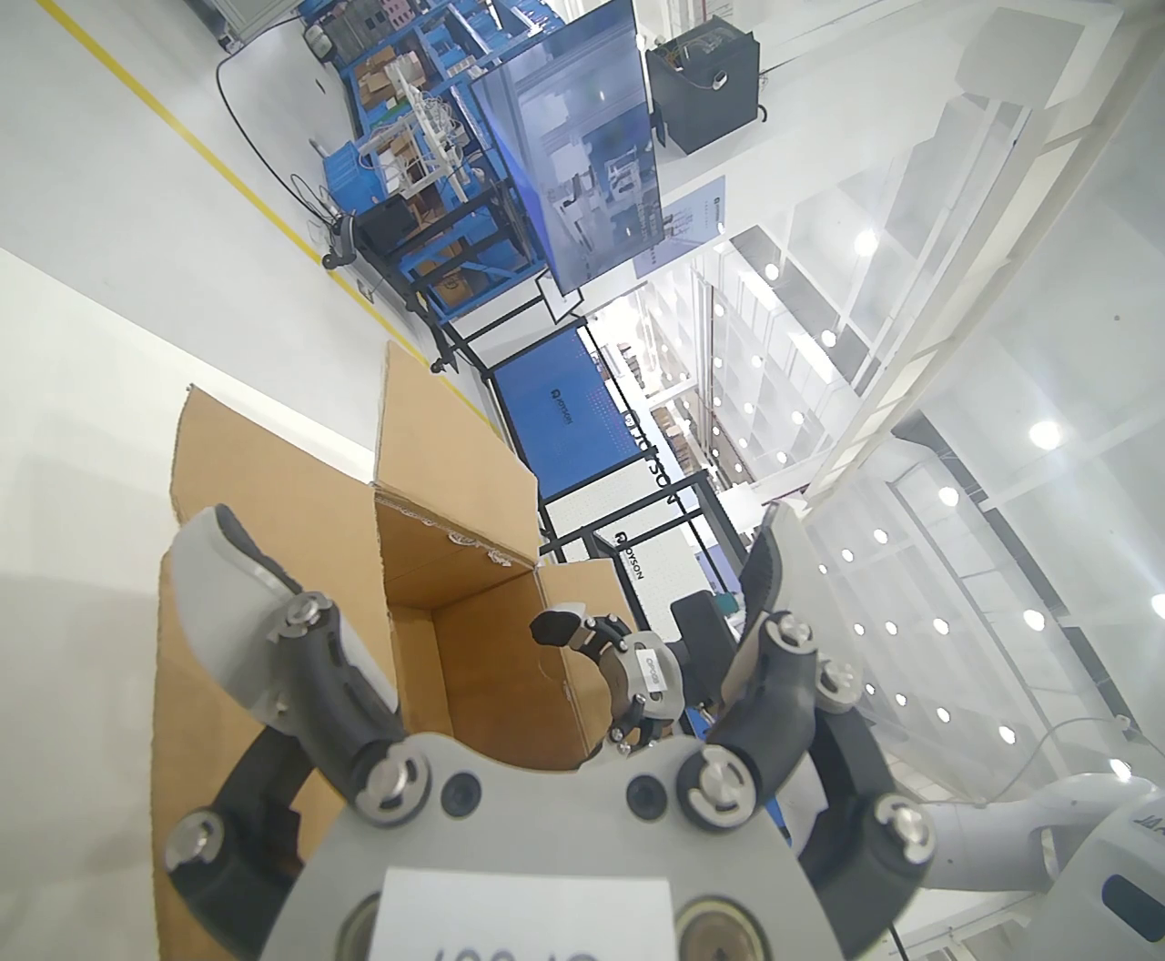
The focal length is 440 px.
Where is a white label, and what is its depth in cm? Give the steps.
Location: (649, 662)
Edge pixels: (644, 649), (658, 691)
Size in the image = √((658 − 644)² + (691 − 649)²) = 44 px
Real size ≈ 3.4 cm
Depth = focal length × real size / size in the image = 440 × 3.4 / 44 = 34.0 cm
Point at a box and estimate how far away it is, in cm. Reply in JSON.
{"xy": [426, 555], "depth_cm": 41.6}
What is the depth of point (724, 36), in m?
2.537
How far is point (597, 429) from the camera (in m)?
3.520
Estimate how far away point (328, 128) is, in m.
3.078
